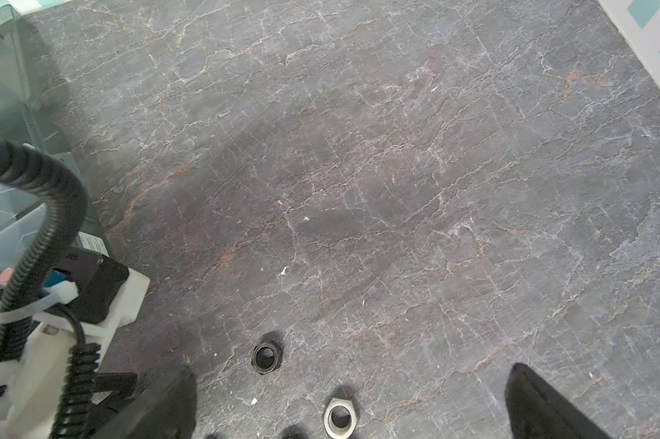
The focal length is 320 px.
How close are the fingertips to the black nut @ x=268, y=351, distance-wise?
0.183 m
Which horizontal and vertical shift centers the end effector on the silver nut @ x=341, y=419?
0.005 m to the left, then 0.153 m down
Distance the end effector must still advance to come level with the silver nut @ x=341, y=419?
0.085 m
